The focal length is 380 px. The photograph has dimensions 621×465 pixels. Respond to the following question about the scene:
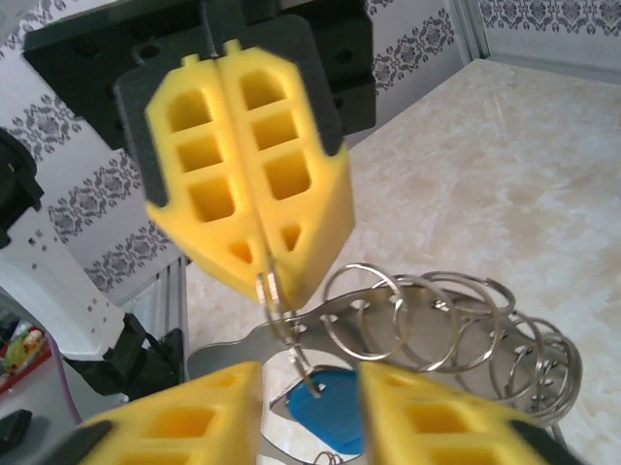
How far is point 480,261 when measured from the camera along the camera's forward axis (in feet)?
1.39

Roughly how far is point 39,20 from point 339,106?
61.0 centimetres

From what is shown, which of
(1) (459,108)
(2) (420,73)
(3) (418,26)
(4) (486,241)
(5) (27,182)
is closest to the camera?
(5) (27,182)

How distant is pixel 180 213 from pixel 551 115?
58.3cm

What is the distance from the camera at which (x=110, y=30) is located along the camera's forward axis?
107mm

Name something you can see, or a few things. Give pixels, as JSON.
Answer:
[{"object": "keyring", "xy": [532, 340]}, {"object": "blue key", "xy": [330, 415]}]

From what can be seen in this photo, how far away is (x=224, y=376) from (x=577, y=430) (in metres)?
0.32

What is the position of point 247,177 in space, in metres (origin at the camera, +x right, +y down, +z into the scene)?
(-0.015, -0.014, 0.091)

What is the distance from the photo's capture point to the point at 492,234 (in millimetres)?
440

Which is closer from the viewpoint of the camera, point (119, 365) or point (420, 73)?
point (119, 365)

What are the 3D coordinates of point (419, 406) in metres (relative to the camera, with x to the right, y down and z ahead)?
(0.020, 0.031, 0.070)

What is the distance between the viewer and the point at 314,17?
0.13 m

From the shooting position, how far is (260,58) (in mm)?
97

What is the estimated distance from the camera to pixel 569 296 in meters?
0.35

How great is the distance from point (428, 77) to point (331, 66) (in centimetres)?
72.5

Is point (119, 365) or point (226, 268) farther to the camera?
point (119, 365)

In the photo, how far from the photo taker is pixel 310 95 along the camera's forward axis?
95 millimetres

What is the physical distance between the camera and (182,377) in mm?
560
